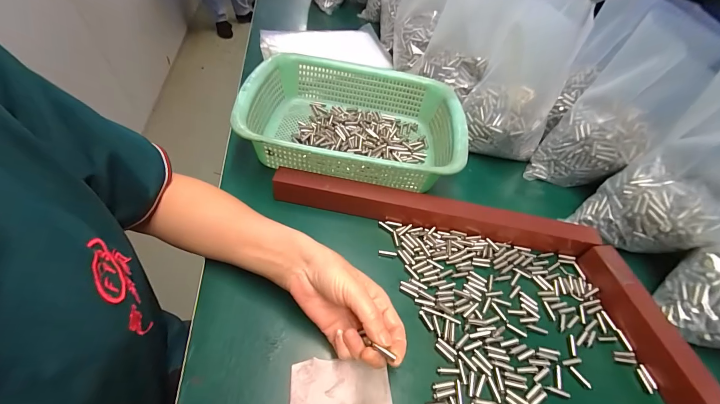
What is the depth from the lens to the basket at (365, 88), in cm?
45.3
